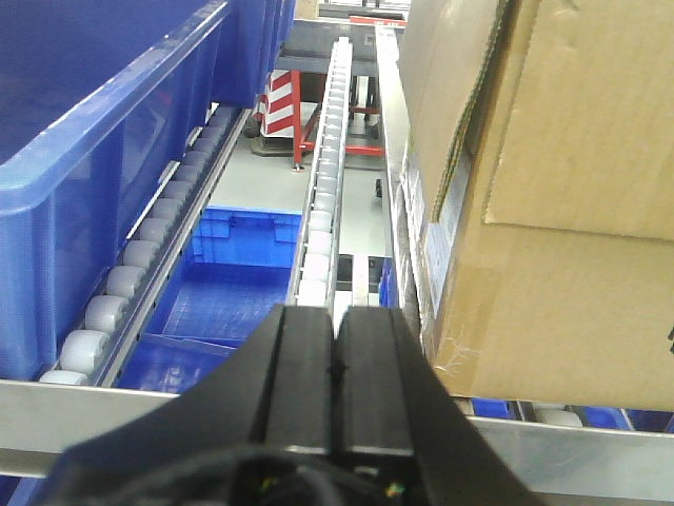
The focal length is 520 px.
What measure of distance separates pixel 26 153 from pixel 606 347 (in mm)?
324

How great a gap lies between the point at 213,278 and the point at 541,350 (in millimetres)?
1025

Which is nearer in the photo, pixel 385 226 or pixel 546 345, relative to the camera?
pixel 546 345

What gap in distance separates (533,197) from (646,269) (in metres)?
0.078

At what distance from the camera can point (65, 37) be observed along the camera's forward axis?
625mm

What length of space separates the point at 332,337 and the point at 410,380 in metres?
0.019

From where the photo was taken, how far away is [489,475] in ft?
0.212

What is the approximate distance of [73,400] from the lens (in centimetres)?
31.9

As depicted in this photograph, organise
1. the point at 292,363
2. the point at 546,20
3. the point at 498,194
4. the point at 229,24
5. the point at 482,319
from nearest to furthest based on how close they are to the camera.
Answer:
1. the point at 292,363
2. the point at 546,20
3. the point at 498,194
4. the point at 482,319
5. the point at 229,24

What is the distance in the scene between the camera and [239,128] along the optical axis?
0.729 m

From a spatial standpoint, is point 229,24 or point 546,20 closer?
point 546,20

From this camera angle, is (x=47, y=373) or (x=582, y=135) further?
(x=47, y=373)

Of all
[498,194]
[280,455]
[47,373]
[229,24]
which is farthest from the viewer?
[229,24]

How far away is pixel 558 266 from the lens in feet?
0.864

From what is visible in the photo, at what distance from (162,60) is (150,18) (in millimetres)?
265

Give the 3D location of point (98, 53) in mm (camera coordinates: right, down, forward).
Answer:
(-274, -213, 633)

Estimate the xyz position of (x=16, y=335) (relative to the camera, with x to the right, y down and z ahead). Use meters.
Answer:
(-0.176, 0.061, 0.298)

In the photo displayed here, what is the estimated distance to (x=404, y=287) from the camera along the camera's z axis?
0.388 m

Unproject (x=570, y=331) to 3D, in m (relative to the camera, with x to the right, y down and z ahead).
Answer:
(0.135, 0.056, 0.285)

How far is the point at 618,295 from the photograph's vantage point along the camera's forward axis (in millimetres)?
271

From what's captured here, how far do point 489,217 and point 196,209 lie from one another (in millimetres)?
372

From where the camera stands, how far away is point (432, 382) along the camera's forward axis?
0.286 feet

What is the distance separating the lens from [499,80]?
0.221 m
